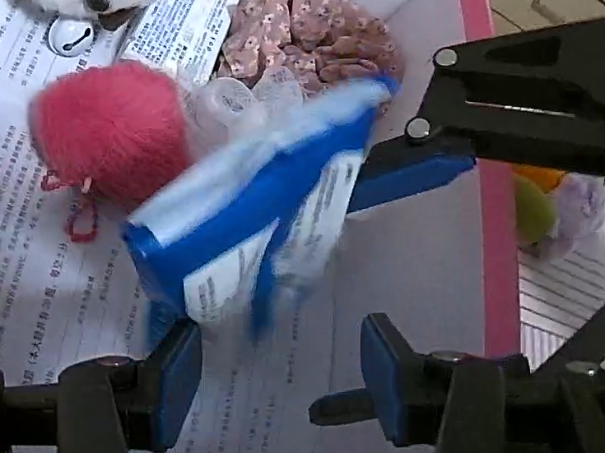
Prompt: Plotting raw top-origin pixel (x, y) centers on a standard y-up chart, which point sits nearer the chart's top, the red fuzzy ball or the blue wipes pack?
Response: the blue wipes pack

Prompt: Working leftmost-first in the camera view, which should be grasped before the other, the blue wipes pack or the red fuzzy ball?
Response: the red fuzzy ball

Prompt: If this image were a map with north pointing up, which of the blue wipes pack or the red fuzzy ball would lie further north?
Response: the red fuzzy ball

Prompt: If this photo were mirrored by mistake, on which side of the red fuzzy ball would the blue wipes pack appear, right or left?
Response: left

